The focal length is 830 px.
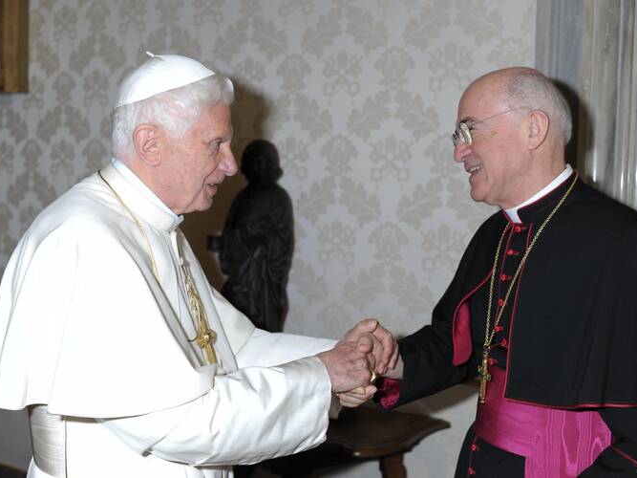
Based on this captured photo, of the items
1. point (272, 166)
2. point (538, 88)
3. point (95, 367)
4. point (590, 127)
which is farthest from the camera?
point (272, 166)

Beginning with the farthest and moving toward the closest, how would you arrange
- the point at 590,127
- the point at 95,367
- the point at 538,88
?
1. the point at 590,127
2. the point at 538,88
3. the point at 95,367

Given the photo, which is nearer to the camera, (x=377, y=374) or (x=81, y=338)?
(x=81, y=338)

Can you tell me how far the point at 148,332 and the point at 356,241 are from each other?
2.09m

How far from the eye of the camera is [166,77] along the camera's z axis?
7.64 ft

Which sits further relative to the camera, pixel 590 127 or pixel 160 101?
pixel 590 127

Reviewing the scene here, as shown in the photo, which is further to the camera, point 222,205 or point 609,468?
point 222,205

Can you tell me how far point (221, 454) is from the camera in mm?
2052

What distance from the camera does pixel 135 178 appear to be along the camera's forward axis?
234 centimetres

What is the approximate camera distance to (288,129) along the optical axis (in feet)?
13.9

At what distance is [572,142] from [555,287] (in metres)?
1.18

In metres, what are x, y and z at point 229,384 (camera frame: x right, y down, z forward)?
(-0.22, 0.37, 2.09)

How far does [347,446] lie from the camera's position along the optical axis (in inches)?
132

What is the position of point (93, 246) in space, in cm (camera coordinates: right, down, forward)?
(-57, 2, 211)

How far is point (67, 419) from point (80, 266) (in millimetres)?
443

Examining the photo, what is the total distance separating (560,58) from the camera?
3.32 m

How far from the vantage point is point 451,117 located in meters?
3.72

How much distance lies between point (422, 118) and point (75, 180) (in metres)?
2.28

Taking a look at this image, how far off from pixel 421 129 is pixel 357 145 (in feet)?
1.15

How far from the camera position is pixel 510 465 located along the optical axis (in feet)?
7.67

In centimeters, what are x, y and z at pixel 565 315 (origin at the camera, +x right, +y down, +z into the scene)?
(68, 21, 226)

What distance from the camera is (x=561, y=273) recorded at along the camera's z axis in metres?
2.31

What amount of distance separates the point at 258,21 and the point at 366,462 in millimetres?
2309
